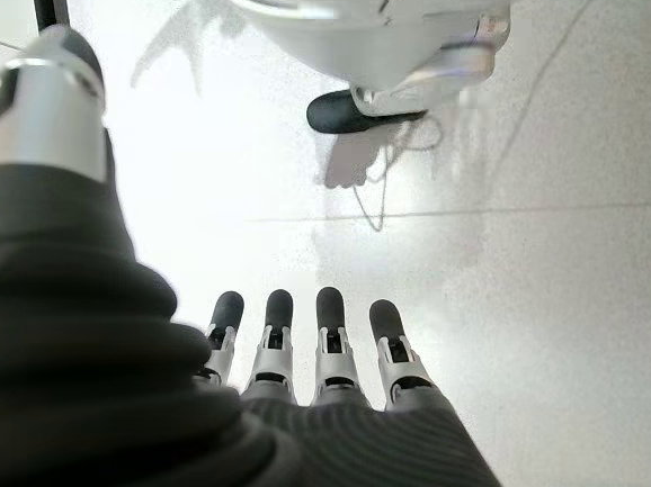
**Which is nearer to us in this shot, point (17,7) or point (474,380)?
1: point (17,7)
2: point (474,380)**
1

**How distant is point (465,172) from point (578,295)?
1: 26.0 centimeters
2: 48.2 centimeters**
1

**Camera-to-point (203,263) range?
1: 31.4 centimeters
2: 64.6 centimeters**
2

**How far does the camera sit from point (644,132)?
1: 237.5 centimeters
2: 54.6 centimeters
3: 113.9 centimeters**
2

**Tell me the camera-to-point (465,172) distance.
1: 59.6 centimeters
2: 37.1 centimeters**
1

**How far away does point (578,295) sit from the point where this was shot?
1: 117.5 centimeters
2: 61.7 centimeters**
2

